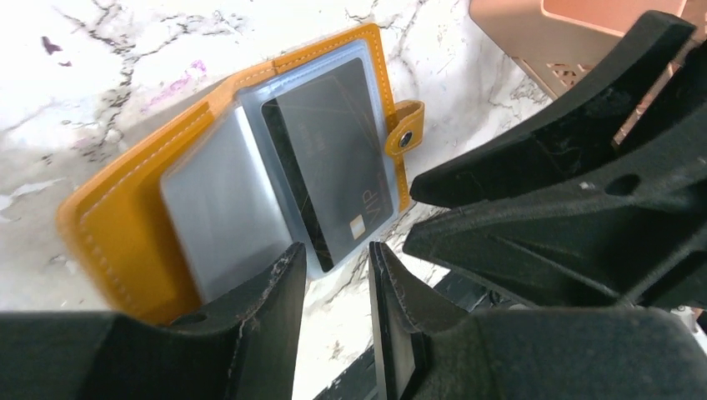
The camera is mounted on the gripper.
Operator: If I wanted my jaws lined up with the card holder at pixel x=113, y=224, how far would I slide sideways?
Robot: Left by 49 millimetres.
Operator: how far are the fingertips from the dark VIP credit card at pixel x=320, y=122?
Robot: 53 millimetres.
